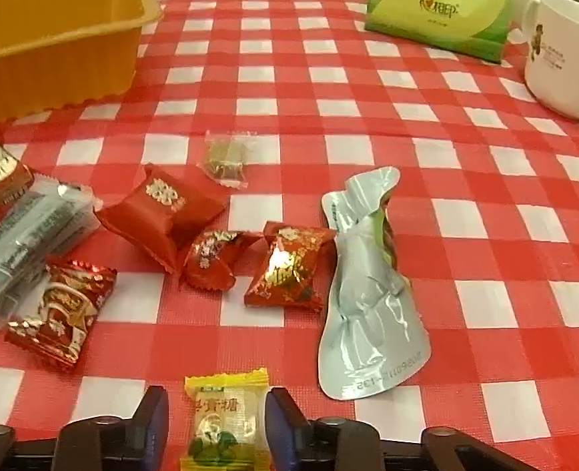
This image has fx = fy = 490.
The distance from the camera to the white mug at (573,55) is thirteen inches.
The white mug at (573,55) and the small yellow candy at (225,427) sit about fourteen inches from each other.
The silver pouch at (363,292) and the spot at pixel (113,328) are four inches apart.
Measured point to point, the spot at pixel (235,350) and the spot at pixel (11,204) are six inches apart.
